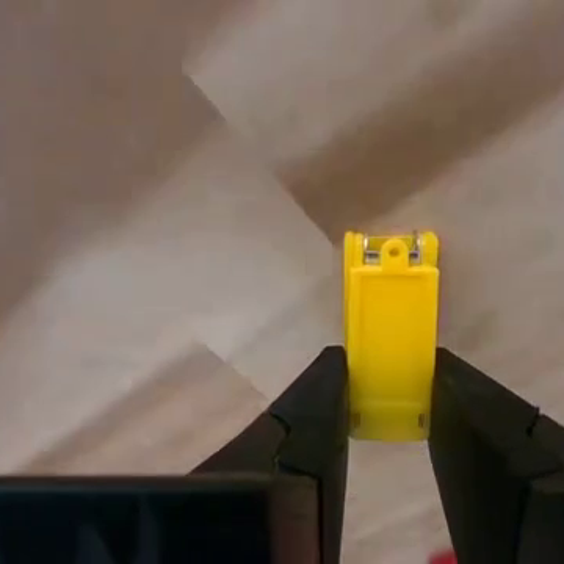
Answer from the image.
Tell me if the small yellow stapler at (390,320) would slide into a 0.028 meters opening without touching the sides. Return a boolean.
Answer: True
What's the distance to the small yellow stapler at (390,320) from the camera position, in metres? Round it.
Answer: 0.09 meters
